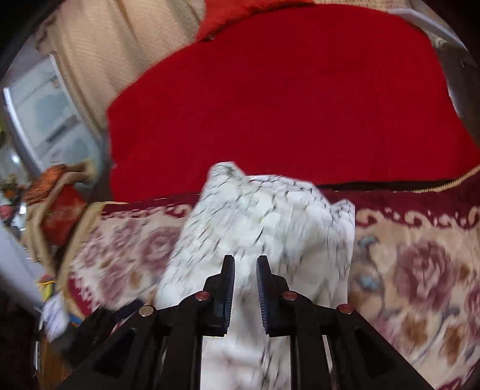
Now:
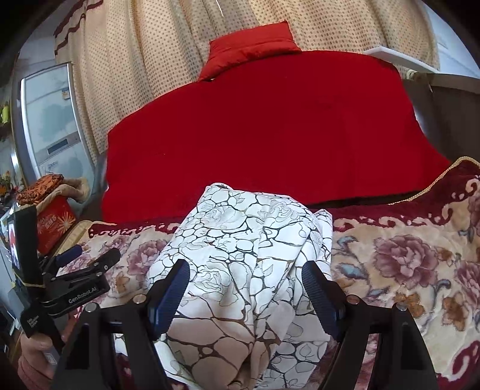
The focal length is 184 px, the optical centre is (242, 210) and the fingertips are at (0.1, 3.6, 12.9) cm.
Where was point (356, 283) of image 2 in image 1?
[370, 299]
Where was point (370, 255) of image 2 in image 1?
[390, 264]
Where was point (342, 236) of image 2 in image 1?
[364, 235]
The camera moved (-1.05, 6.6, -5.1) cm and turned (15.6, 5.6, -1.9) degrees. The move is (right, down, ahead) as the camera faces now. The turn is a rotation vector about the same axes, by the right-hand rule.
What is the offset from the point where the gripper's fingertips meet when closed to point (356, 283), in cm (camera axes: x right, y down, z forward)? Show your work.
Match in image 1: (370, 299)
Lens distortion: too large to triangulate
Depth ≈ 20.4 cm
Right of the camera ≈ 15.7 cm
Down from the camera ≈ 10.0 cm
From the fingertips = (right, down, depth) - fingertips = (15.7, 10.0, 20.4) - (0.1, 3.6, 12.9) = (15.6, 6.4, 7.5) cm
Between the fingers? no
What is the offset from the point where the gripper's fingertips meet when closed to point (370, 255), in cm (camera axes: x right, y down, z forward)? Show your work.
Match in image 1: (390, 264)
Lens distortion: too large to triangulate
Depth ≈ 23.4 cm
Right of the camera ≈ 20.2 cm
Down from the camera ≈ 7.1 cm
From the fingertips = (right, down, depth) - fingertips = (20.2, 7.1, 23.4) - (0.1, 3.6, 12.9) = (20.1, 3.5, 10.5) cm
Between the fingers? no
